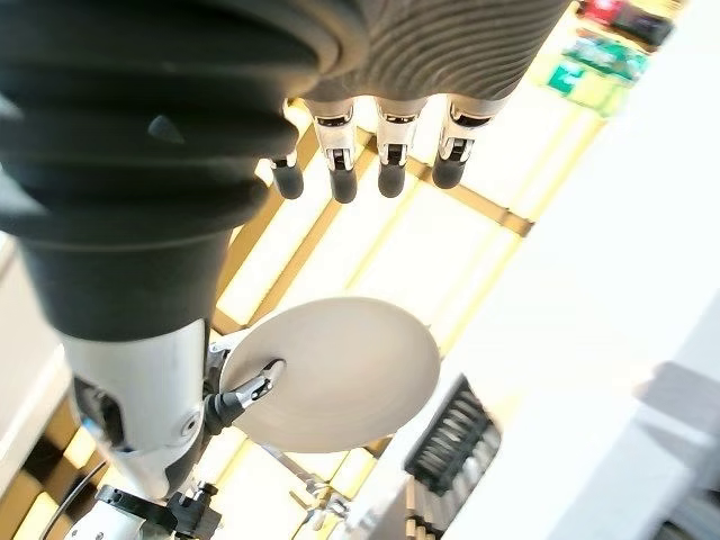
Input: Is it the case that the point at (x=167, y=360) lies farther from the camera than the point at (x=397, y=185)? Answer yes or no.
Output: no
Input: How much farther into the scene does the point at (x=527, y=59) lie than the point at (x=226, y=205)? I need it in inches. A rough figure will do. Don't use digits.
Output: one inch
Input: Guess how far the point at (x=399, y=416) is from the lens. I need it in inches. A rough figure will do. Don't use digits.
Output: sixteen inches
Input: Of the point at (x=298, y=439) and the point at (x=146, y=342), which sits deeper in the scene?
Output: the point at (x=298, y=439)
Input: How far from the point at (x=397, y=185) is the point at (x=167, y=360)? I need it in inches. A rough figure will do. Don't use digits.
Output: six inches
